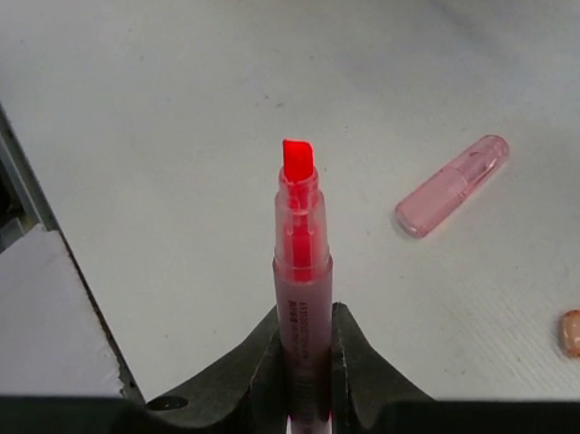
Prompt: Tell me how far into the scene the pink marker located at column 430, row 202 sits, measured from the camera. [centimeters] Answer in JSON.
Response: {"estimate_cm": 31.5}

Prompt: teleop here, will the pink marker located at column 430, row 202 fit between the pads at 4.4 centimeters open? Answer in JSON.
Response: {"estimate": true}

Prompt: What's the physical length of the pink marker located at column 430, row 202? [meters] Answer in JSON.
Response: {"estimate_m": 0.086}

